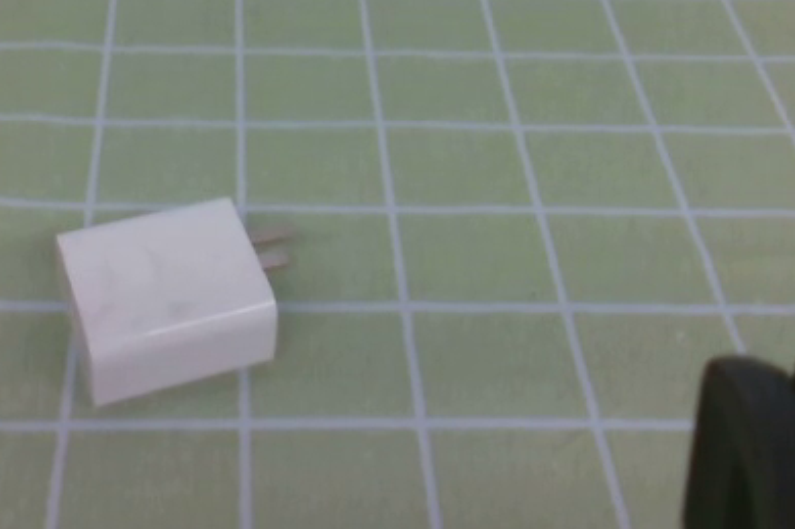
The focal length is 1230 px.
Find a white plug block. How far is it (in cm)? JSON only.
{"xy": [168, 299], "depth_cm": 32.8}
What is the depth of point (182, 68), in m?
0.441
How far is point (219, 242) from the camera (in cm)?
34.5
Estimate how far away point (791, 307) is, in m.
0.380
